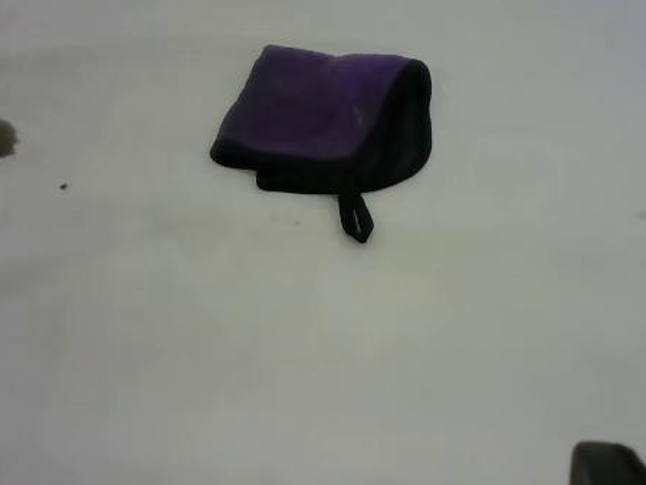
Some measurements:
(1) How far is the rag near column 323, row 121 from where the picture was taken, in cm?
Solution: 58 centimeters
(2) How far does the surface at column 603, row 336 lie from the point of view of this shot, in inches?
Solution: 20 inches
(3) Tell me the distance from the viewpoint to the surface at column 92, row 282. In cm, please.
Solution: 53 centimeters
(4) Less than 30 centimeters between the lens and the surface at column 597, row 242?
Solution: No
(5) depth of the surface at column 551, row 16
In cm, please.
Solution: 64 centimeters
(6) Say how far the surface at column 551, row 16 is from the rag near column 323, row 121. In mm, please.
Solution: 194 millimeters
